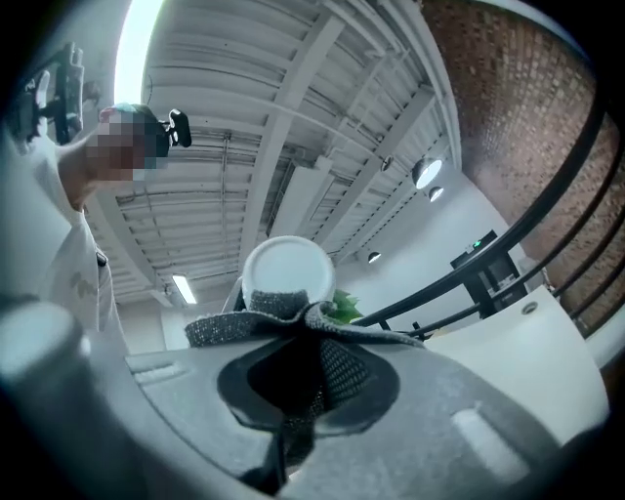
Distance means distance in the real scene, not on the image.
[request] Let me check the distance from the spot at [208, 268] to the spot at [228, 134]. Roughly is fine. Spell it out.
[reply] Two hundred seventy-nine centimetres
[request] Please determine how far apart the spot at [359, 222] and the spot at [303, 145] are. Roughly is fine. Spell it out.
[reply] Three hundred thirty-four centimetres
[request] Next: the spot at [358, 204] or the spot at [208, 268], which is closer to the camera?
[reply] The spot at [208, 268]
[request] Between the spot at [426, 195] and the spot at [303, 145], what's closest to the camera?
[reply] The spot at [303, 145]
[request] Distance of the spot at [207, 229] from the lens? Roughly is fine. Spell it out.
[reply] Two hundred eleven centimetres
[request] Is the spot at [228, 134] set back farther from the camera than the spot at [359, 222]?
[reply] No
